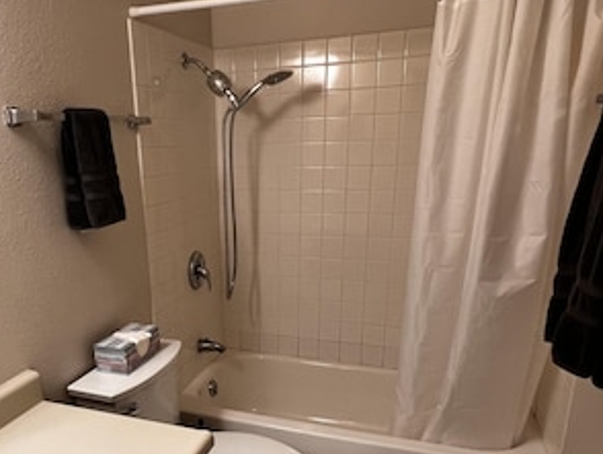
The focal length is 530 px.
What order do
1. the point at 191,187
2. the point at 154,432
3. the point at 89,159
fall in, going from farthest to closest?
1. the point at 191,187
2. the point at 89,159
3. the point at 154,432

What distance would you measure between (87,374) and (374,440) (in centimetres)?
106

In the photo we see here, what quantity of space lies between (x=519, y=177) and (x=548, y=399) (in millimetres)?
835

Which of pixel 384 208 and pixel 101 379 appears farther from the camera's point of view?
pixel 384 208

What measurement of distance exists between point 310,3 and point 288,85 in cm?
32

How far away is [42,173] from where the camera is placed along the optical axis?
137 centimetres

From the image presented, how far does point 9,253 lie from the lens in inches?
48.8

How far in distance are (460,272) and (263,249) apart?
105cm

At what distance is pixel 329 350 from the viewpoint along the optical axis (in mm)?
2645

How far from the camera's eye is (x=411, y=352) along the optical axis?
1.96 metres

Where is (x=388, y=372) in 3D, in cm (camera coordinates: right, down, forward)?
(40, 70, 254)

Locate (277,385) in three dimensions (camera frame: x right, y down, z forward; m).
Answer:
(-0.13, 0.82, 2.65)

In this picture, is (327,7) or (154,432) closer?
(154,432)

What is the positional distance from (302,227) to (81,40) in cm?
132

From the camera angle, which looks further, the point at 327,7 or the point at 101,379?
the point at 327,7

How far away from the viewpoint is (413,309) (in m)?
1.94

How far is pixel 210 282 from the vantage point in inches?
98.7

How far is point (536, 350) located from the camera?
1899 mm

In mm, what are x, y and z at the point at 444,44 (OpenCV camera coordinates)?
(410, -532, 1832)

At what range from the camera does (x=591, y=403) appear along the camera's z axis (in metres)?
1.58

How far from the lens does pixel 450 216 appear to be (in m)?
1.86

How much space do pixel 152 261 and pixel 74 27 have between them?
0.81 m

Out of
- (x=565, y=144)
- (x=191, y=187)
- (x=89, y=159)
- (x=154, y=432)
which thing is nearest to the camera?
(x=154, y=432)
